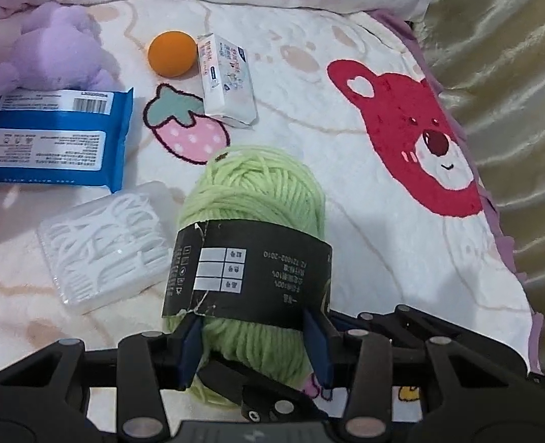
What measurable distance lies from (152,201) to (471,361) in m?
0.214

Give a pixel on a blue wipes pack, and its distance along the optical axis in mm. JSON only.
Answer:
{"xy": [54, 140], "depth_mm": 220}

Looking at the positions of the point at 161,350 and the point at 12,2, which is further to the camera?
the point at 12,2

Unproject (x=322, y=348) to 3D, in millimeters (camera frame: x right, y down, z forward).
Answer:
(16, 38, 112)

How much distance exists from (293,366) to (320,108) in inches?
10.86

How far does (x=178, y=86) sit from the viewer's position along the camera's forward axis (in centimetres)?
29.7

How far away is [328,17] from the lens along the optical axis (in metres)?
0.436

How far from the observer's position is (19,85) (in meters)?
0.217

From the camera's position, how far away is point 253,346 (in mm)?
142

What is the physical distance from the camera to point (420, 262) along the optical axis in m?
0.347

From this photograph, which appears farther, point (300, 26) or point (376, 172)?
point (300, 26)

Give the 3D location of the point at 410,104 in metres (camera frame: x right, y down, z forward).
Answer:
(0.169, -0.143, 0.434)

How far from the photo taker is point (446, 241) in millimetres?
379

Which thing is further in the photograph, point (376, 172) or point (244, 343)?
point (376, 172)

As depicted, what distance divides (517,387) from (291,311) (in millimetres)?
95

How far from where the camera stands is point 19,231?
0.677ft

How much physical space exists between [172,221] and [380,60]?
0.346 meters

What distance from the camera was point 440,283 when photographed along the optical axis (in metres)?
0.349
